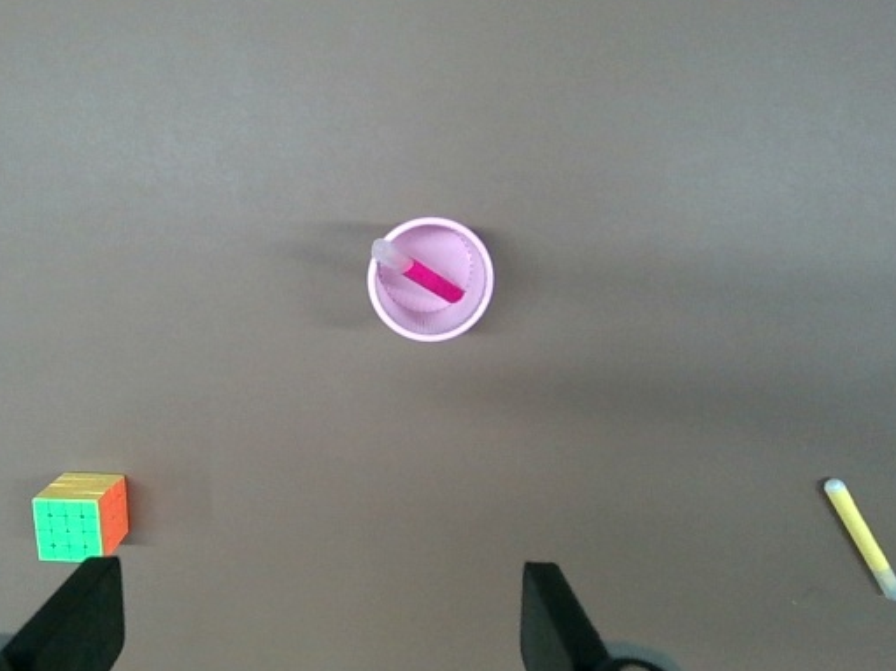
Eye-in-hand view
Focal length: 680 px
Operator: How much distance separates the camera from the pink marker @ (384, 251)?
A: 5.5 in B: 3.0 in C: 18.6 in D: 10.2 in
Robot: C
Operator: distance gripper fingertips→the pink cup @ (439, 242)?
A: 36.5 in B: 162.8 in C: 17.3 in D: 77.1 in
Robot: C
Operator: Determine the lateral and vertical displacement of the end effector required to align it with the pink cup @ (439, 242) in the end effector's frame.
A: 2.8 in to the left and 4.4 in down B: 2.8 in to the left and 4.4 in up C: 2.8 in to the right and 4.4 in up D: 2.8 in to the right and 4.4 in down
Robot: C
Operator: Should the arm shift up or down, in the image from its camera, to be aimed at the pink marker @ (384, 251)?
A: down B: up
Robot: B
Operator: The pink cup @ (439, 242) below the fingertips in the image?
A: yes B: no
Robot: B
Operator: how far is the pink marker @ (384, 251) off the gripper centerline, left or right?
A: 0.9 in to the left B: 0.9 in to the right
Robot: B
